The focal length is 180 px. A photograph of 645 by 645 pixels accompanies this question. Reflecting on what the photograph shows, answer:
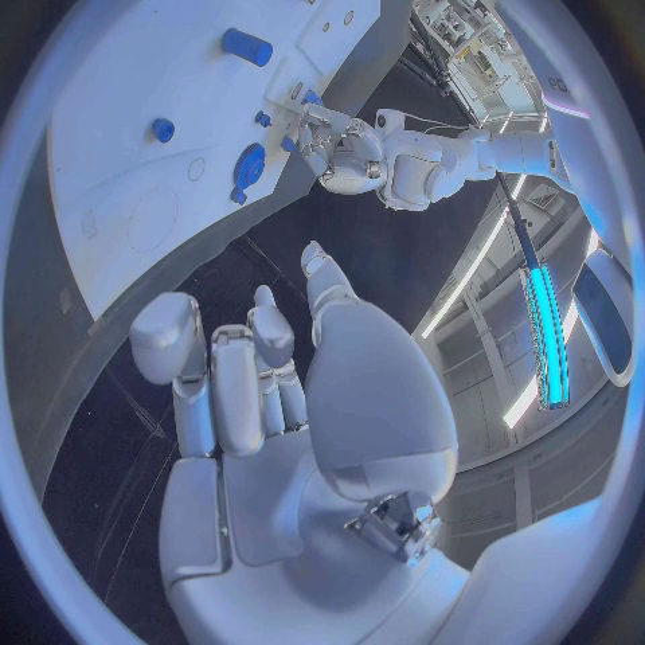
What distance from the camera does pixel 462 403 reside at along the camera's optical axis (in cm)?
203.5

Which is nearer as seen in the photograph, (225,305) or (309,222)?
(225,305)

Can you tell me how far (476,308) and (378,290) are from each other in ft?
6.778

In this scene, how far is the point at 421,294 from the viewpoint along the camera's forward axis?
3.886ft

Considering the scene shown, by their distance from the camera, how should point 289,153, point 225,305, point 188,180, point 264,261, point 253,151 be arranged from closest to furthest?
1. point 188,180
2. point 253,151
3. point 289,153
4. point 225,305
5. point 264,261

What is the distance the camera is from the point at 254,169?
220 millimetres

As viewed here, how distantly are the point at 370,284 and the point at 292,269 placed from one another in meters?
0.511

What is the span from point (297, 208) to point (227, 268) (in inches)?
18.94

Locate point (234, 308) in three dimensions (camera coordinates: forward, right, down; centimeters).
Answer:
(77.3, -36.9, -5.1)

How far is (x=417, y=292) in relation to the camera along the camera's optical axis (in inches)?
46.32

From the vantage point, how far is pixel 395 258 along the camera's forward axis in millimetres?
1092

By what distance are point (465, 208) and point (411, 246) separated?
1.735ft

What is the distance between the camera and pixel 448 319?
8.981 ft

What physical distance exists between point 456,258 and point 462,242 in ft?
0.392

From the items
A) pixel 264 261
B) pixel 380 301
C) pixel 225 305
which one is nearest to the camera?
pixel 225 305

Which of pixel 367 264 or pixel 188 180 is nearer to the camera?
pixel 188 180

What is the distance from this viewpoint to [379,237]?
103.9 centimetres

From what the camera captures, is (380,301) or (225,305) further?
(380,301)

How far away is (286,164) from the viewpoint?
35.1cm

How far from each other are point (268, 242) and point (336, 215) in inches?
16.75

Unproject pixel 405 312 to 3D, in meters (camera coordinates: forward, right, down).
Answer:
(1.233, 0.655, -0.058)

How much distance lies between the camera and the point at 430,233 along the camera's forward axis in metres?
1.022

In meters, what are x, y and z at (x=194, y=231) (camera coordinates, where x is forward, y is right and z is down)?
(0.210, -0.172, -0.103)
